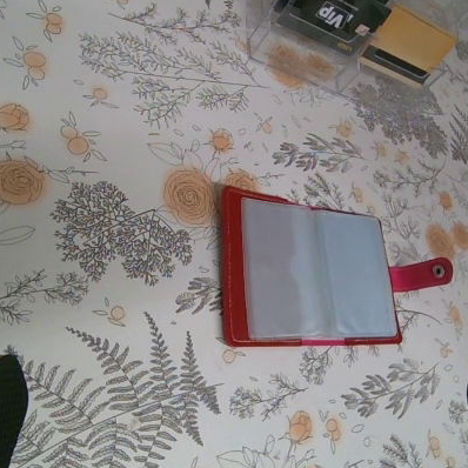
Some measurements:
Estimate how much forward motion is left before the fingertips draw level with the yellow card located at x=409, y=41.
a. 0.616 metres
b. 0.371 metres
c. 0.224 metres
b. 0.371 metres
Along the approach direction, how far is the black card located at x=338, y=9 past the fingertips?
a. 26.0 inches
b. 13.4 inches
b. 13.4 inches
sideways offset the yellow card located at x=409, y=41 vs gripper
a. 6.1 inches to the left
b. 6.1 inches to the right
b. 6.1 inches to the right
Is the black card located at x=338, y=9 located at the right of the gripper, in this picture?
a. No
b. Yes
b. Yes
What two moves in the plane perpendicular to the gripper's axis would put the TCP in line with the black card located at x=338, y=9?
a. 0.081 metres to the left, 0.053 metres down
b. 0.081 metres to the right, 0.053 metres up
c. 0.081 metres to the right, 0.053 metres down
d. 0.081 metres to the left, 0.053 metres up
b. 0.081 metres to the right, 0.053 metres up
